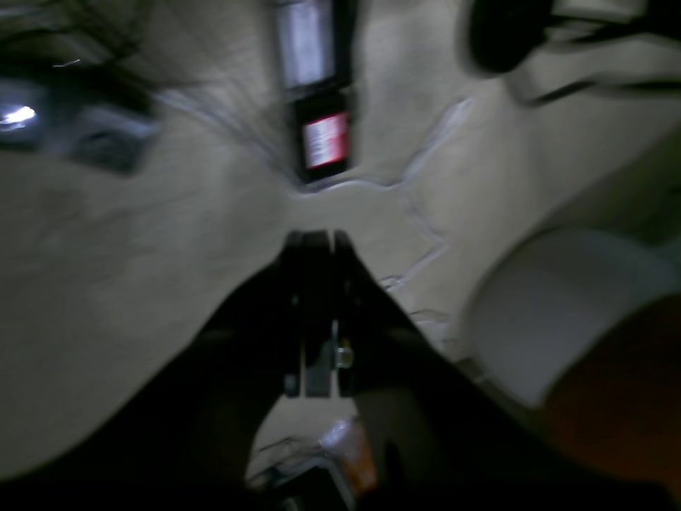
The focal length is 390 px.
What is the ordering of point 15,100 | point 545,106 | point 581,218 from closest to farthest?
point 15,100, point 545,106, point 581,218

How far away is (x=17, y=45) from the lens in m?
0.42

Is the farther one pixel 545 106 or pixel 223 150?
pixel 545 106

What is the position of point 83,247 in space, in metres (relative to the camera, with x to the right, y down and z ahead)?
(-0.409, -0.013, 0.582)

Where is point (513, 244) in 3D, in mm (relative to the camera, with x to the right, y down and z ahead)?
(528, -33, 1225)

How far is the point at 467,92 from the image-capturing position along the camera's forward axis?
808 mm

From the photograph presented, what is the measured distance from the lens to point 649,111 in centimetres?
111.9

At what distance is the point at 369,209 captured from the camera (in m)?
0.87

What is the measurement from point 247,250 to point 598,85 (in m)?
0.92

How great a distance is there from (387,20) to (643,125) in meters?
0.92

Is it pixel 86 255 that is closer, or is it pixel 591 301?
pixel 86 255

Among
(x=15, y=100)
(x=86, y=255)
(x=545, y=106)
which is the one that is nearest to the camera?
(x=15, y=100)

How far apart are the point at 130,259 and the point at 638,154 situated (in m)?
1.42

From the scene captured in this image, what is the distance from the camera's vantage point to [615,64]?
0.95m

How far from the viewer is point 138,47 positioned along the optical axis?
1.591 feet

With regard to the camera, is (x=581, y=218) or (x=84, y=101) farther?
(x=581, y=218)

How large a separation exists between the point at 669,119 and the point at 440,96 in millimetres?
853

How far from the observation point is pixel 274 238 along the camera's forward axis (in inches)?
29.98

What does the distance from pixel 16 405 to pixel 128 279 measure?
33.7 centimetres

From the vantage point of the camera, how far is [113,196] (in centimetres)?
56.5

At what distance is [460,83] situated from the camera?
0.79m

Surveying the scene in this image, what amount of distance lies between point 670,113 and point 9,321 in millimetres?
1669

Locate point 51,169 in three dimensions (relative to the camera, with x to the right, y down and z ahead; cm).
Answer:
(-39.9, -11.8, 50.2)
